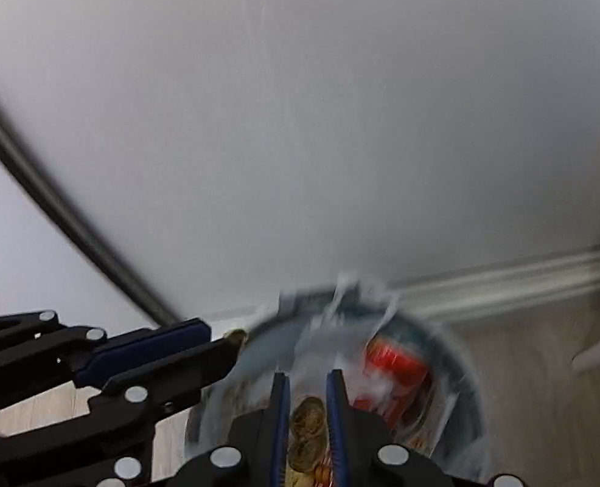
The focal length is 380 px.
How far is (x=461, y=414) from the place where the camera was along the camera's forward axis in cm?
24.9

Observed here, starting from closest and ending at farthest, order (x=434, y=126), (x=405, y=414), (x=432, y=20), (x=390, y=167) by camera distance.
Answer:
(x=432, y=20) < (x=405, y=414) < (x=434, y=126) < (x=390, y=167)

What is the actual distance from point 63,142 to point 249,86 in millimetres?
203

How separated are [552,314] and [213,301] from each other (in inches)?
23.13

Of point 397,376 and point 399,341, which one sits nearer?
point 397,376

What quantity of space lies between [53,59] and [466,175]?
1.453 feet

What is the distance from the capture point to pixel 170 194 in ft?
1.308

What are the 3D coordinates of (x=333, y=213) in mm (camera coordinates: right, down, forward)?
(39, -36, 437)

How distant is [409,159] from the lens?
378 millimetres

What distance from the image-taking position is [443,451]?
265mm

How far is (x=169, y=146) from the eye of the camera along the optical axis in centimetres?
35.1

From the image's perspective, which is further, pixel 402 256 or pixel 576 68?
pixel 402 256

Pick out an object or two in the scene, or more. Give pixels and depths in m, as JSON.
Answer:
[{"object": "lined trash bin", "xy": [461, 369], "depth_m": 0.256}]

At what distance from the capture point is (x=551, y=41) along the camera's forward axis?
256 millimetres

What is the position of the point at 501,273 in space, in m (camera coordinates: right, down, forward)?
(0.323, 0.040, 0.534)

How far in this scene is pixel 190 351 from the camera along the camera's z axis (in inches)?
5.04

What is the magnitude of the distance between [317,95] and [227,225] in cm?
19.7

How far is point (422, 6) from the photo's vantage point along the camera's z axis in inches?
9.91
